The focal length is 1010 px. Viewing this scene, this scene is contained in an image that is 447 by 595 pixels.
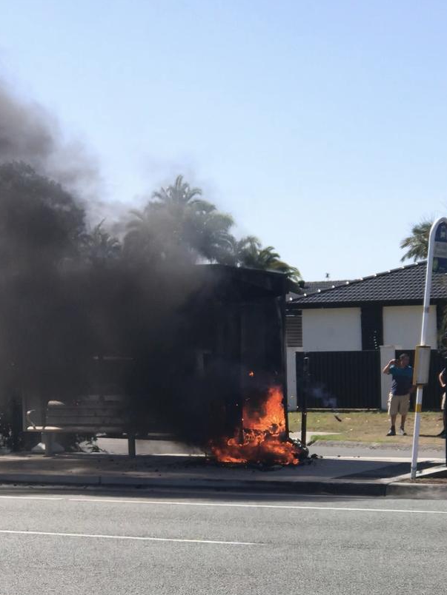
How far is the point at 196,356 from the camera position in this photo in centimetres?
1576

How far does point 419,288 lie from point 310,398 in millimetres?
6670

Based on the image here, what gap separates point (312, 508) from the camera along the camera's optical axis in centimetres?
1066

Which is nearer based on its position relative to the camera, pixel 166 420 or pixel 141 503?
pixel 141 503

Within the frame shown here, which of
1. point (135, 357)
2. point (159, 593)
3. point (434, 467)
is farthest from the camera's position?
point (135, 357)

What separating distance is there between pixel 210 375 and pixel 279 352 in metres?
1.11

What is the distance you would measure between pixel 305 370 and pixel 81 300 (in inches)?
154

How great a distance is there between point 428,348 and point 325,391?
53.2 ft

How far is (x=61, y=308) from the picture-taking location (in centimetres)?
1697

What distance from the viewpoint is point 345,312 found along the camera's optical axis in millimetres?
34339

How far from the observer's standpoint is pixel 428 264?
12558mm

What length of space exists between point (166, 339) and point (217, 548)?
7.93m

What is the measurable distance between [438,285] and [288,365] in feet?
19.7

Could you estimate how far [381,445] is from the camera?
707 inches

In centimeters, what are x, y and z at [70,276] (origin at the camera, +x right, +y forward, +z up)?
(-258, 1704, 36)

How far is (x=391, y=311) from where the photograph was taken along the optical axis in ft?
111

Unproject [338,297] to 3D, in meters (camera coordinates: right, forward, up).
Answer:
(3.92, 34.31, 0.01)

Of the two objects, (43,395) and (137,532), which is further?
(43,395)

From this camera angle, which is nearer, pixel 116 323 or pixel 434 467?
pixel 434 467

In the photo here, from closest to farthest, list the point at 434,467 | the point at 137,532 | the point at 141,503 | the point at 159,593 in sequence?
1. the point at 159,593
2. the point at 137,532
3. the point at 141,503
4. the point at 434,467

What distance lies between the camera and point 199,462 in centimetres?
1480

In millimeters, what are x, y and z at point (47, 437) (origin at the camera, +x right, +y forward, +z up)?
(-2872, 16435, -2296)

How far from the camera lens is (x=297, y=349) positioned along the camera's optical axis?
94.3ft
